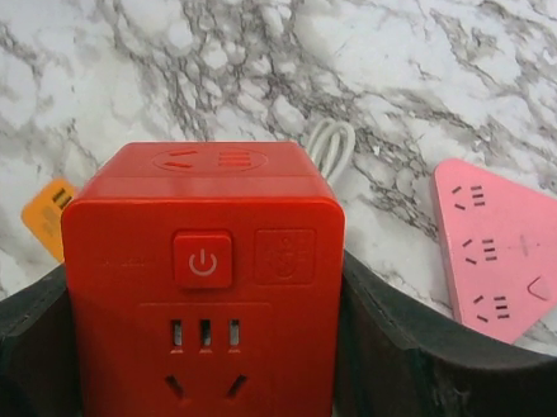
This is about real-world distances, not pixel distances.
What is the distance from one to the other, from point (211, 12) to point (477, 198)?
0.299 metres

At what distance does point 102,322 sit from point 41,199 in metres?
0.339

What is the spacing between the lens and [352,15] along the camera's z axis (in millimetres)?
474

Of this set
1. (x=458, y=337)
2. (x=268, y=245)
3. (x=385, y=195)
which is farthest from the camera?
(x=385, y=195)

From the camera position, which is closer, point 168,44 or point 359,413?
point 359,413

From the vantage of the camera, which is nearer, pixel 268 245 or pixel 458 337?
pixel 458 337

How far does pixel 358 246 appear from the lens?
16.48 inches

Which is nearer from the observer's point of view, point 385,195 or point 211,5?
point 385,195

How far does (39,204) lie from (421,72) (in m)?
0.354

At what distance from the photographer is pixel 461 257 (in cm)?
38.5

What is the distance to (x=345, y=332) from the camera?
11.3 cm

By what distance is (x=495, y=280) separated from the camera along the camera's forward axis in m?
0.376

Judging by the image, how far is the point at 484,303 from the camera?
374 mm

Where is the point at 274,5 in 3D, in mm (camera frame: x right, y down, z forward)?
(-4, -198, 478)

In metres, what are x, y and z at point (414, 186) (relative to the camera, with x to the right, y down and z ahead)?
(0.114, -0.019, 0.431)

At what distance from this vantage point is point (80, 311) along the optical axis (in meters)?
0.102

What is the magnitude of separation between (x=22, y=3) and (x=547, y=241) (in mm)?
529

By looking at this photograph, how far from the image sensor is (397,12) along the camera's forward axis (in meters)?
0.474

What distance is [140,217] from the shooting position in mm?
98

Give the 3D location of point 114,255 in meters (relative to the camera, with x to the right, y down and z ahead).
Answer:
(-0.033, 0.010, 0.100)

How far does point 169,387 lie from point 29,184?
390mm

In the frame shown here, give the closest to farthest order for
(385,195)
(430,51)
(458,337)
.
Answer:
(458,337) → (385,195) → (430,51)

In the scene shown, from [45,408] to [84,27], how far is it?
18.45 inches
